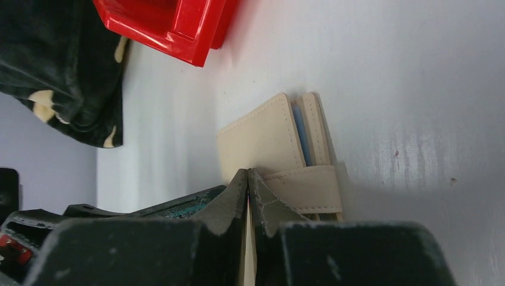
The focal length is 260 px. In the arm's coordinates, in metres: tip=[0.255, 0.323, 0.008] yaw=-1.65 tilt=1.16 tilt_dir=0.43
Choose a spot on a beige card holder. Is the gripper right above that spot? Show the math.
Beige card holder: at (258, 141)
Going straight down, the gripper lands at: (261, 171)
Error right in the picture ≈ 0.009 m
Error up in the picture ≈ 0.018 m
Picture right, in the arm's axes = (cos(yaw), sin(yaw)) = (cos(-1.65), sin(-1.65)) = (-0.079, -0.997)
Picture up, in the arm's axes = (-sin(yaw), cos(yaw)) = (0.997, -0.079)
Move = error right × picture right + error up × picture up = 0.009 × (-0.079, -0.997) + 0.018 × (0.997, -0.079) = (0.017, -0.010) m
Goal = tip + move = (0.255, 0.323) + (0.017, -0.010) = (0.272, 0.313) m
Length of the move = √(0.017² + (-0.010)²) = 0.01972 m
Lined up (within 0.02 m)? 0.01972 < 0.02, so yes
